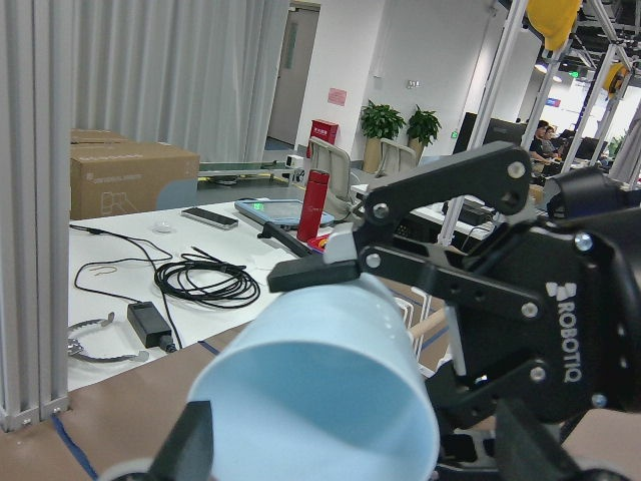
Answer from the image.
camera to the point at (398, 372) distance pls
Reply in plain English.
I'd estimate 131 millimetres.

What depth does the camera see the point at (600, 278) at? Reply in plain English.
Somewhere near 175 millimetres.

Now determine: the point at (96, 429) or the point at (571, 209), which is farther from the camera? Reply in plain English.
The point at (96, 429), by depth.

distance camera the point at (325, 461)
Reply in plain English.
I'd estimate 147 millimetres.

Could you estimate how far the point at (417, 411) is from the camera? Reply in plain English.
138 millimetres.

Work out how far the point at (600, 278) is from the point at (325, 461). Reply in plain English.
They're about 121 millimetres apart.

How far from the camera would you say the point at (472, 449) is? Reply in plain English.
Maybe 202 millimetres.

